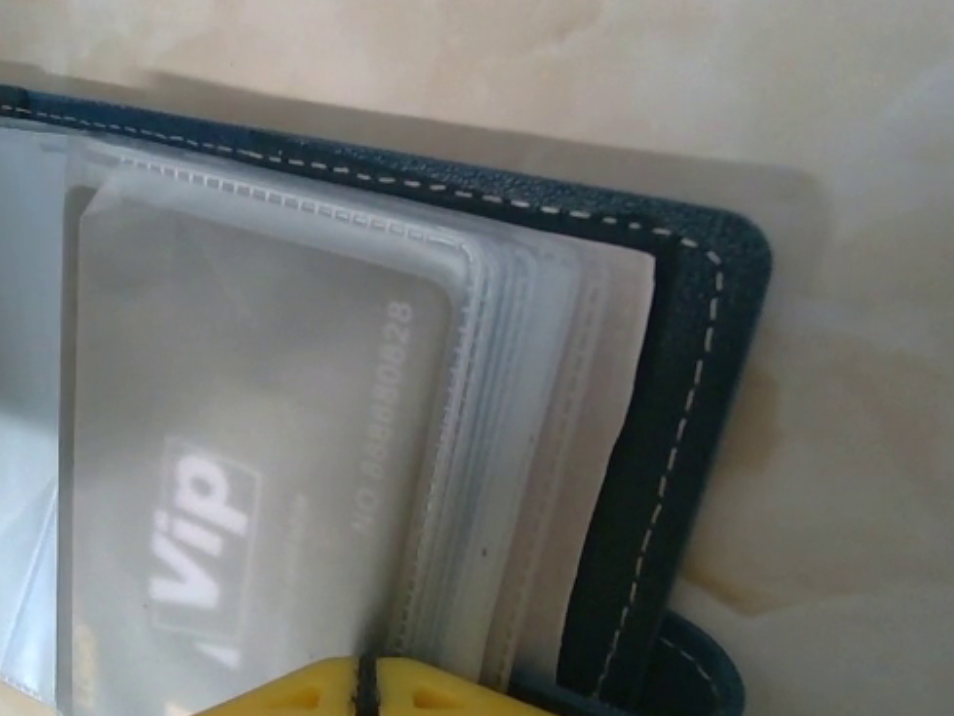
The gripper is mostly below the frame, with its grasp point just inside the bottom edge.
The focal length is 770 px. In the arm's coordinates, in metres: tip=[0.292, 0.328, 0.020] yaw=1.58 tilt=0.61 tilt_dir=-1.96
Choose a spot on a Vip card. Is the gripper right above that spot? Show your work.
Vip card: pixel (250, 477)
Where the gripper would land: (409, 661)
Gap right in the picture ≈ -0.015 m
Gap up in the picture ≈ 0.026 m
Picture right, in the arm's axes = (cos(yaw), sin(yaw)) = (cos(1.58), sin(1.58)) = (-0.009, 1.000)
Picture up, in the arm's axes = (-sin(yaw), cos(yaw)) = (-1.000, -0.009)
Move = gap right × picture right + gap up × picture up = -0.015 × (-0.009, 1.000) + 0.026 × (-1.000, -0.009) = (-0.026, -0.015) m
New position = tip + move = (0.292, 0.328) + (-0.026, -0.015) = (0.266, 0.313) m
Distance to move = √((-0.026)² + (-0.015)²) = 0.030 m
Lined up (within 0.02 m)? 0.030 ≥ 0.02, so no
